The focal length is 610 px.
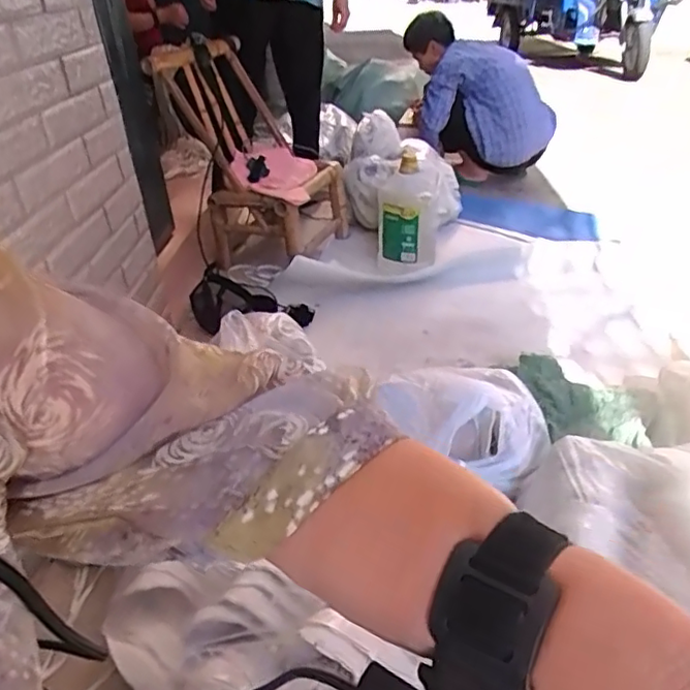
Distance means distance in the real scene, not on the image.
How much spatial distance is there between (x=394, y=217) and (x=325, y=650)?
126.8 centimetres

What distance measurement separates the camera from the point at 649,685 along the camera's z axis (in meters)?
0.17

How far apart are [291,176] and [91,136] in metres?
0.84

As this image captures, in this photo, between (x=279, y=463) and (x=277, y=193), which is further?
(x=277, y=193)

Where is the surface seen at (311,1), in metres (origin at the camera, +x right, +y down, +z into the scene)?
(-0.110, -1.123, 1.987)

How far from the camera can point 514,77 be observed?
2212mm

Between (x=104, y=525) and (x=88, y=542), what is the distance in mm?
10

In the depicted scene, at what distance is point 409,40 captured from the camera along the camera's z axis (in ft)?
7.67

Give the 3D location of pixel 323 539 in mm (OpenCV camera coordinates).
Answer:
(-8, 72, 226)

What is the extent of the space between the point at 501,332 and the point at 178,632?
1.07 m

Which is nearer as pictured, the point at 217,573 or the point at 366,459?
the point at 366,459

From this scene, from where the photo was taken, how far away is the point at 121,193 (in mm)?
1315

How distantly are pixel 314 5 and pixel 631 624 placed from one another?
2.19 metres

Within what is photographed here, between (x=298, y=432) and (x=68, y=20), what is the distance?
1128 mm

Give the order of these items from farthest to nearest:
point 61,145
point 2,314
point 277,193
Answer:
point 277,193
point 61,145
point 2,314

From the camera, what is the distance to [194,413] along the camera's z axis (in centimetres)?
22.0

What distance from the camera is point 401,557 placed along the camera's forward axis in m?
0.21

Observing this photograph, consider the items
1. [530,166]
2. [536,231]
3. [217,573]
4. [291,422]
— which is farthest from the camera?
[530,166]

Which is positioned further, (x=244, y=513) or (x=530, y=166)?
(x=530, y=166)

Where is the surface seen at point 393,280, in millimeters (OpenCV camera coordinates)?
(138, -185, 1741)

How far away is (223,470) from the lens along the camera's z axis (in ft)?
0.79

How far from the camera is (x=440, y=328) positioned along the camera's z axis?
4.997 ft

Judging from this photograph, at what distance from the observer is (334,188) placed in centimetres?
189.2
